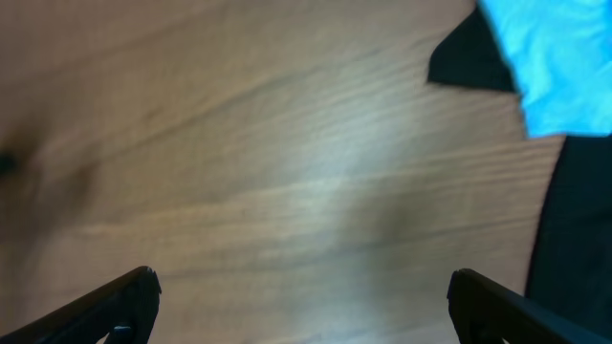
TCP centering move for the blue fabric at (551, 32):
214 mm to the right, 69 mm up
L/R of the black garment at (570, 270) w.r.t. gripper:
Right
forward gap from fingertips along the tool axis to the black garment at (570, 270):
142 mm
end effector advance needed to reach the blue fabric:
222 mm
